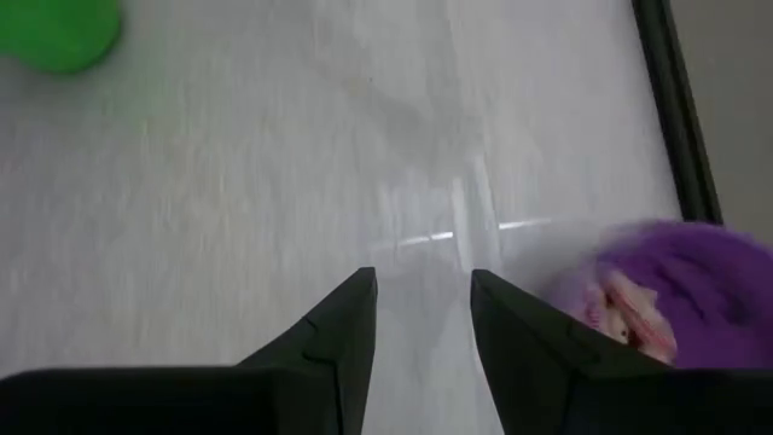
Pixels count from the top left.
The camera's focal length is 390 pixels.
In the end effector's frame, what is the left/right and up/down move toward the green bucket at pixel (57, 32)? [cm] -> 31.5 centimetres to the left / 9.2 centimetres up
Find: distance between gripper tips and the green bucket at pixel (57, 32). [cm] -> 44.2 centimetres
